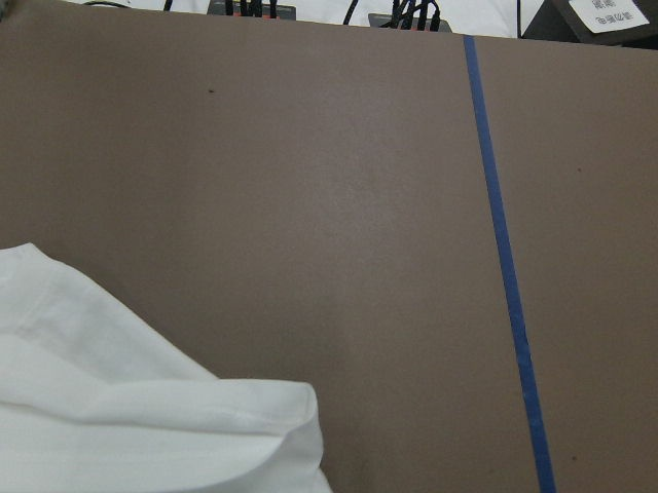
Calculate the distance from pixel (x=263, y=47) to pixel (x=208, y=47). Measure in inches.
The distance is about 1.7 in.

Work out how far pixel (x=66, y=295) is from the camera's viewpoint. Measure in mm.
Close to 287 mm.

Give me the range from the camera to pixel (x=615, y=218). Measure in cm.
About 36.2 cm from the camera.

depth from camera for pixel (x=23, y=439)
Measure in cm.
The depth is 25.5 cm.

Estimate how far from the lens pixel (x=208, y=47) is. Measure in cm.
Pixel (x=208, y=47) sits about 37.7 cm away.

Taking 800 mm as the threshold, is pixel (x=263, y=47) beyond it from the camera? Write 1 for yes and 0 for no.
0

